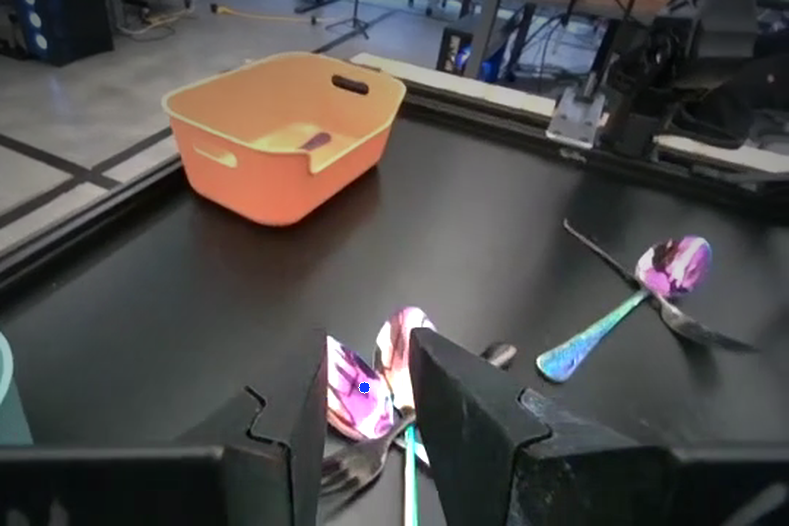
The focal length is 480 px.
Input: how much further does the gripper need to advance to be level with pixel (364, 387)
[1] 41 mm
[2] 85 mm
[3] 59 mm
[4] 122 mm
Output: [4] 122 mm
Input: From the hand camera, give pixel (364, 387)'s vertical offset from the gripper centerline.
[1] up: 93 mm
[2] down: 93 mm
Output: [2] down: 93 mm
